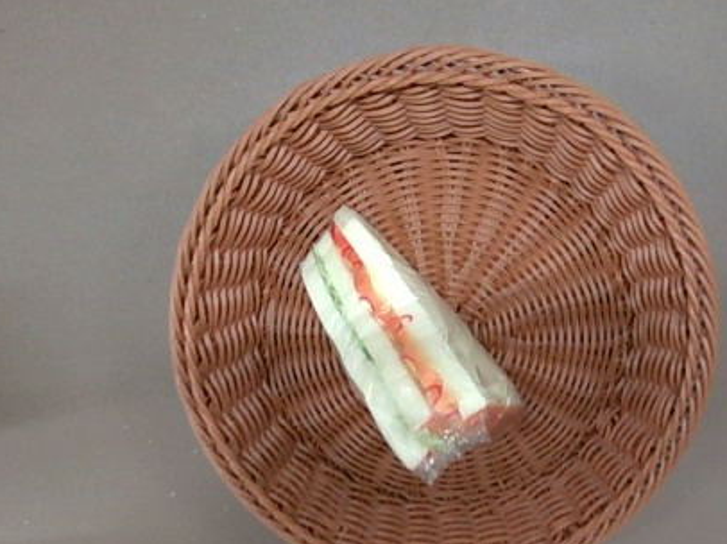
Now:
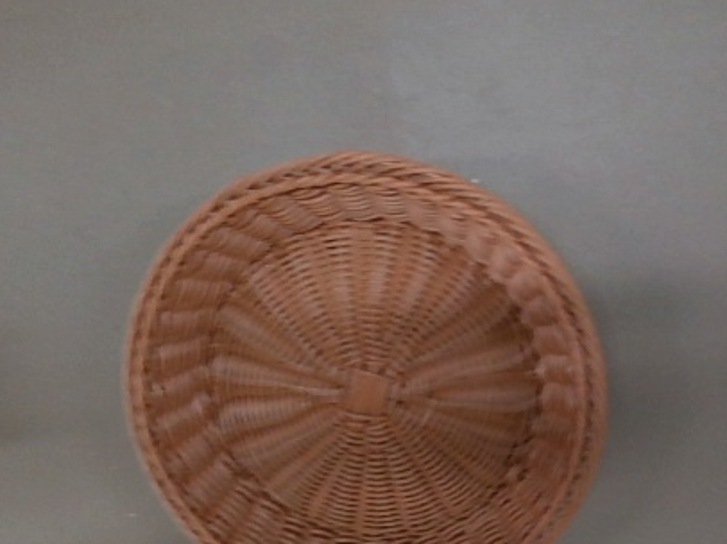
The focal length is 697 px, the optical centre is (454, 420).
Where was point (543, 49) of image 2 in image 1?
out of view
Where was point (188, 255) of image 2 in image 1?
[242, 179]
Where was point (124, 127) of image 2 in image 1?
[153, 45]
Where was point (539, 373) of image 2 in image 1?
[632, 302]
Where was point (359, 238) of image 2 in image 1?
[428, 159]
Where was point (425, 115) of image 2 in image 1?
[497, 16]
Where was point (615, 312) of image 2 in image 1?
[709, 232]
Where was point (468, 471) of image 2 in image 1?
[552, 419]
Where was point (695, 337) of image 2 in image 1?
out of view
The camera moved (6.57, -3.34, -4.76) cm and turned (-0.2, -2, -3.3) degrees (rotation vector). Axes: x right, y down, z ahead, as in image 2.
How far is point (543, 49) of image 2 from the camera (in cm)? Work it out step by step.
Same point in image 1: out of view, so can't triangulate
Estimated depth ≈ 40.4 cm
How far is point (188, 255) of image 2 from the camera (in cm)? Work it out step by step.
Same point in image 1: (242, 179)
Lens distortion: small
Without the rotation = (242, 179) rotated by (0.2, 2, 3.3) degrees = (282, 168)
Disparity in x = 282 - 188 = 94 px
Pixels from centre = 282 - 454 = -172 px
Depth = (focal length × move right - pixels from centre × move ahead) / disparity = (697 × 6.57 - (-172) × (-4.76)) / 94 = (4579.29 - 818.72) / 94 = 3760.57 / 94 = 40.0 cm
